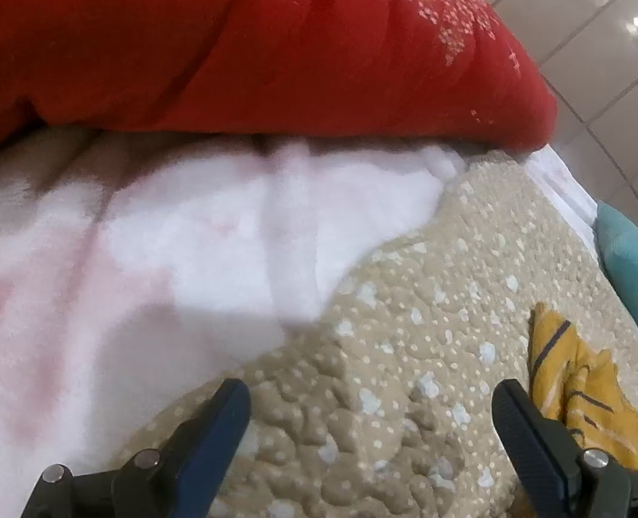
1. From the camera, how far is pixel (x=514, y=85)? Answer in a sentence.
Judging by eye, pixel (x=514, y=85) is 308 mm from the camera.
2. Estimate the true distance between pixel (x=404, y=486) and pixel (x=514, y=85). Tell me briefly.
Straight-line distance, pixel (x=404, y=486) to pixel (x=514, y=85): 369 mm.
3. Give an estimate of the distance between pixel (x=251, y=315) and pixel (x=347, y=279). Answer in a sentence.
Taking depth into account, pixel (x=251, y=315) and pixel (x=347, y=279) are 60 mm apart.
